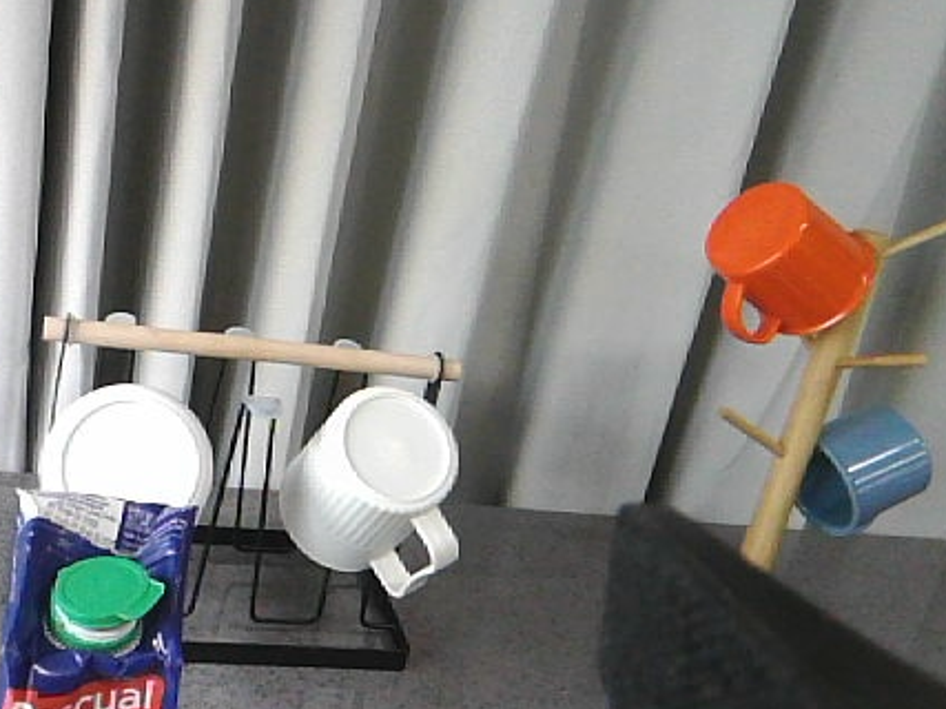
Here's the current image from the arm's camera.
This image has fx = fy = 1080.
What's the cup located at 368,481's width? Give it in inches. 4.0
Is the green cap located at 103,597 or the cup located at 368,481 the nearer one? green cap
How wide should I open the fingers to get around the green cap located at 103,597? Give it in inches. 1.3
